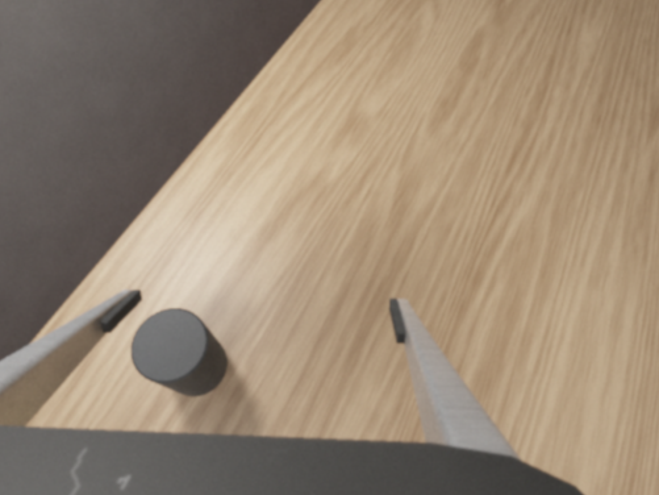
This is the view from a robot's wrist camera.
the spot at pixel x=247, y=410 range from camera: 27.2 cm
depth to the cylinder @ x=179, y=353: 21.9 cm
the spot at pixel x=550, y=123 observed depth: 40.0 cm
